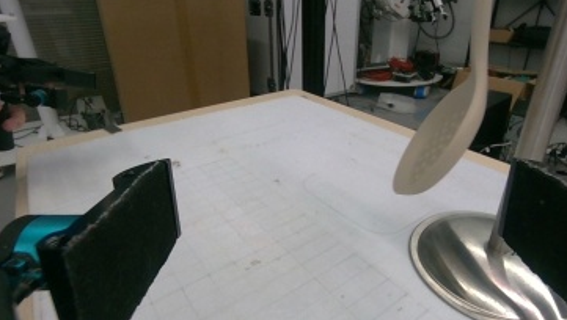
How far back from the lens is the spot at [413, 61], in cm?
320.9cm
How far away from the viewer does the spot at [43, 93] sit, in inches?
16.2in
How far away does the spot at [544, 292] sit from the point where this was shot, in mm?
251mm
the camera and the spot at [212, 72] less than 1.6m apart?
no
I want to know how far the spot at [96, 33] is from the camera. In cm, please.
257.6cm
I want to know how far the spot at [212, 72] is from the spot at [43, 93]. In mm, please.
1793mm
